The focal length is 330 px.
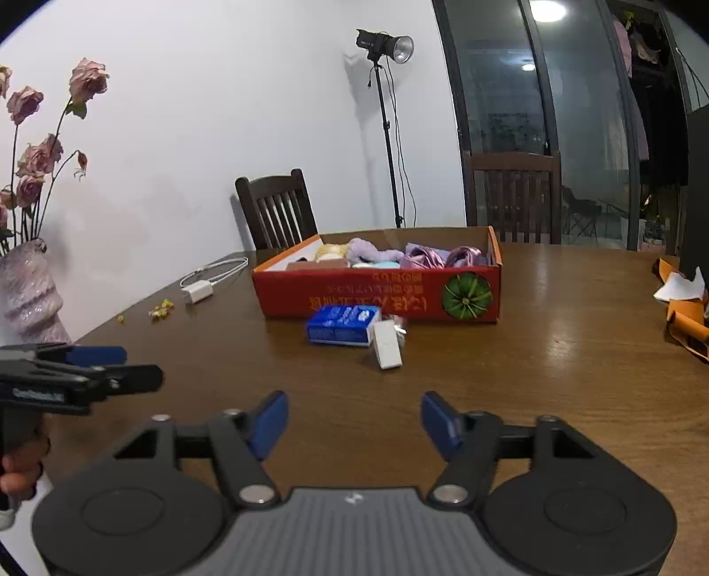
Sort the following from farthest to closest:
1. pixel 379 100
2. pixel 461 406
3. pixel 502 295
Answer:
pixel 379 100
pixel 502 295
pixel 461 406

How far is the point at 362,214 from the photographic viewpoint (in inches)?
76.87

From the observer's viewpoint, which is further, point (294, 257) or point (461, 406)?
point (294, 257)

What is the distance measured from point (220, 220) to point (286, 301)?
67.5 cm

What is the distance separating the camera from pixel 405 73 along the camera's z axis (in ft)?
5.171

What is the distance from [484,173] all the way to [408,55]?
91.6cm

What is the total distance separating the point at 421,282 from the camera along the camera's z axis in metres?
0.368

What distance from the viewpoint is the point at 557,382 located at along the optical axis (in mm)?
254

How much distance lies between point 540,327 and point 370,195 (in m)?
1.889

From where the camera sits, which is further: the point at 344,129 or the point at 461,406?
the point at 344,129

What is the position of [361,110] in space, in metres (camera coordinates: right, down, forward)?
(0.034, -1.318, 1.771)

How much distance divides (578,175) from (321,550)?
2458mm

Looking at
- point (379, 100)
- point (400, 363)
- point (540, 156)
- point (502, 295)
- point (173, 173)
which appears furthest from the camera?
point (379, 100)

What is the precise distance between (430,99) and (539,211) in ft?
3.462

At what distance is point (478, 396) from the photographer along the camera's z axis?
10.27 inches

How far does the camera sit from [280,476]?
21.5 centimetres

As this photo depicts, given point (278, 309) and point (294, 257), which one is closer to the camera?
point (278, 309)

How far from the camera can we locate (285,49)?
3.577 feet

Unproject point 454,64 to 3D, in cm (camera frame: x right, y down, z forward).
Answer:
(60.5, -157.5, 150.2)

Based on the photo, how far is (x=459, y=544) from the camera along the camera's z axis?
41 millimetres

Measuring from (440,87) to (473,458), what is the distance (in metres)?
2.116

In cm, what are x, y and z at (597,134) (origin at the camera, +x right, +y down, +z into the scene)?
(164.1, -126.4, 150.6)

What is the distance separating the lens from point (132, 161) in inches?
24.64
